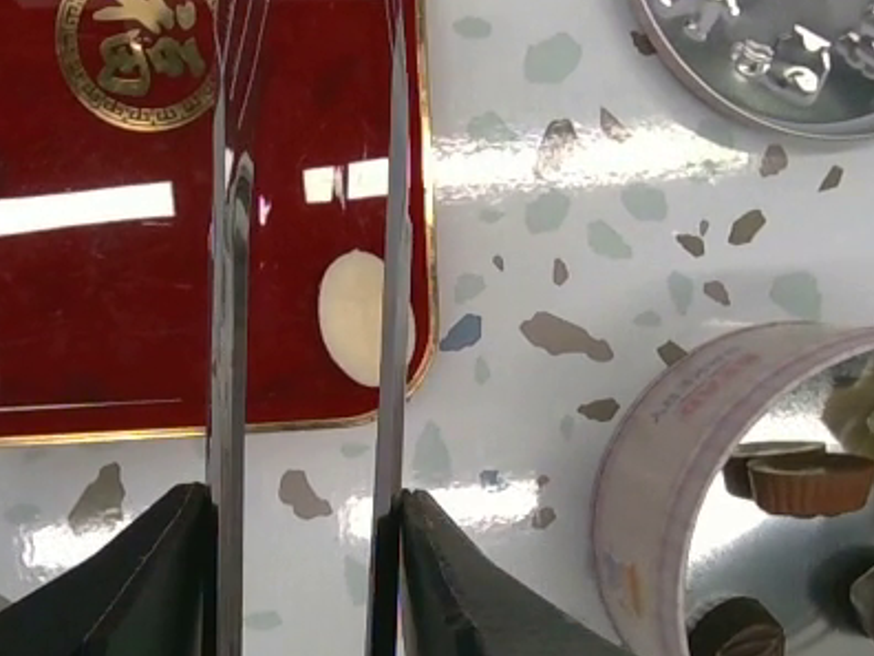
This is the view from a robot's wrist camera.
Is the round silver tin near (634, 515) closer to the image's right edge than to its left edge?
[A] yes [B] no
A
To bring the round silver tin near (634, 515) to the middle of the view, should the viewport pan right or left?
[A] left [B] right
B
